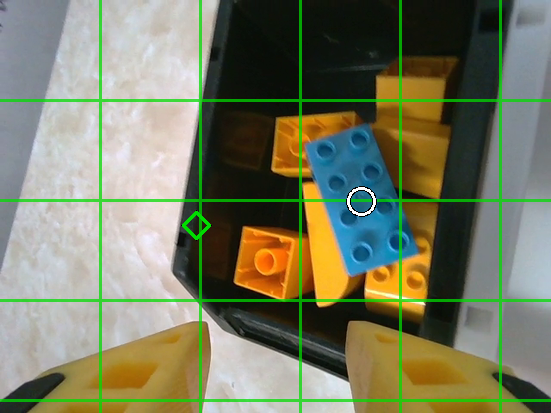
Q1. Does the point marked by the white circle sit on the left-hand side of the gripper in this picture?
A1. No.

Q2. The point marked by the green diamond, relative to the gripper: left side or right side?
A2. Left.

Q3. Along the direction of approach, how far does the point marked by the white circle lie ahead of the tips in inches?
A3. Around 2.6 in.

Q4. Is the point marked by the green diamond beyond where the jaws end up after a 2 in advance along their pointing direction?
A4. Yes.

